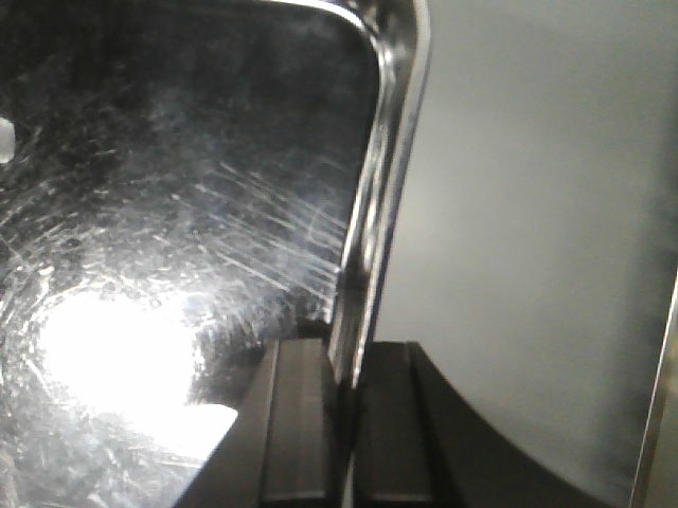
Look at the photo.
Taking 200 mm as the threshold, is the surface at (358, 49) beyond it from the camera? Answer yes or no.
Answer:
no
The surface at (216, 489) — depth?
Answer:
70 mm
What's the depth to the surface at (56, 225)?
Answer:
144 mm
The surface at (216, 489) to the surface at (204, 427), how far?
Answer:
74 mm
